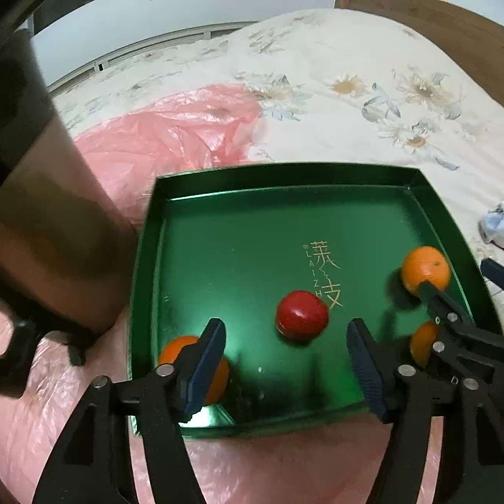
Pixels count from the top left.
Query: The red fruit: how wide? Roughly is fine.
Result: 0.03 meters
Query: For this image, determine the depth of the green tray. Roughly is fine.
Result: 0.24 meters
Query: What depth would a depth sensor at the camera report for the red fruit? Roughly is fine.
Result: 0.14 meters
